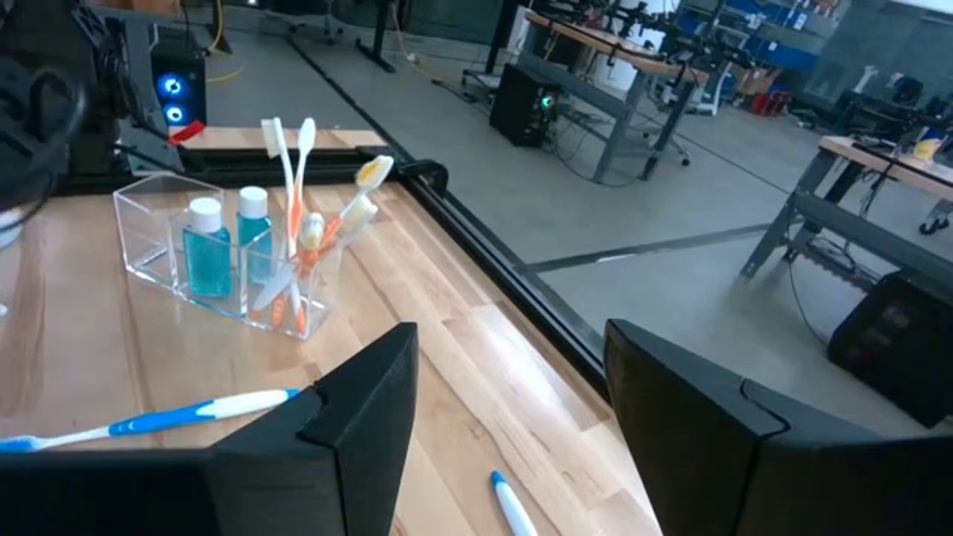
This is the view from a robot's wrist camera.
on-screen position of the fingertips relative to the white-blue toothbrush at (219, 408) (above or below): above
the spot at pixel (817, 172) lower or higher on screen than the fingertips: higher
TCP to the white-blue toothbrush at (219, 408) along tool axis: 0.185 m
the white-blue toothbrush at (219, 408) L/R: left
